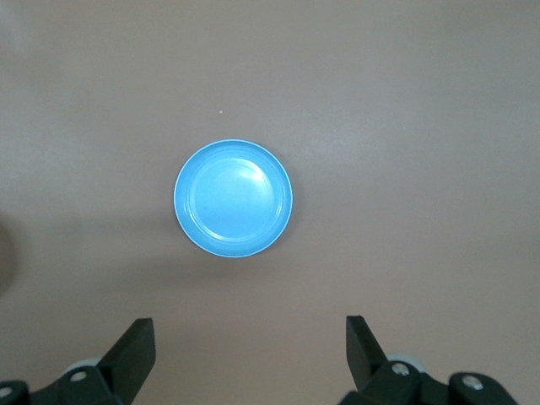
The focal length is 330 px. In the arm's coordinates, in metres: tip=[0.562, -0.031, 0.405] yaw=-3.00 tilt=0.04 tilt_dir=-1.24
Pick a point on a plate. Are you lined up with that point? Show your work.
Plate: pixel (233, 190)
Where the gripper would land: (265, 220)
Offset right in the image ~ -0.054 m
Offset up in the image ~ 0.052 m
Image right, in the arm's axes = (cos(yaw), sin(yaw)) = (cos(-3.00), sin(-3.00)) = (-0.990, -0.141)
Image up, in the arm's axes = (-sin(yaw), cos(yaw)) = (0.141, -0.990)
Move = offset right * image right + offset up * image up = -0.054 * (-0.990, -0.141) + 0.052 * (0.141, -0.990) = (0.061, -0.044) m
New position = tip + move = (0.562, -0.031) + (0.061, -0.044) = (0.623, -0.075) m
Distance to move = sqrt(0.061**2 + (-0.044)**2) = 0.075 m
Lined up (within 0.02 m)? 0.075 >= 0.02, so no
